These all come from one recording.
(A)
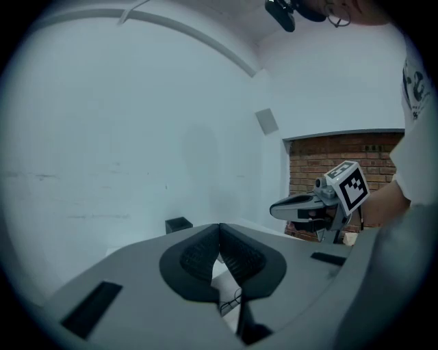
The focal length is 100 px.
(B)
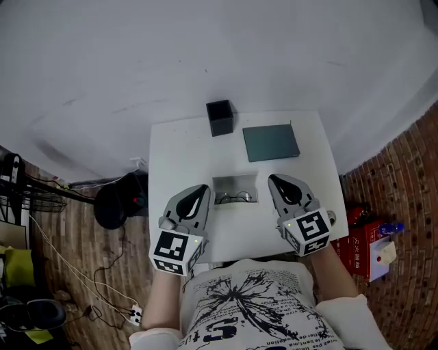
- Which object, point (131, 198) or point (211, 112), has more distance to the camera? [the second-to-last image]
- point (211, 112)
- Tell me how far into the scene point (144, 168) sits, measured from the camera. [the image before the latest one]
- 15.0 inches
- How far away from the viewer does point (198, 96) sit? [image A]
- 20.5 inches
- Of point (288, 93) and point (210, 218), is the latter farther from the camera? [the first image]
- no
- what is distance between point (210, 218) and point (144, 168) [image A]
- 17.6 inches
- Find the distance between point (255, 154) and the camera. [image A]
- 34.2 inches
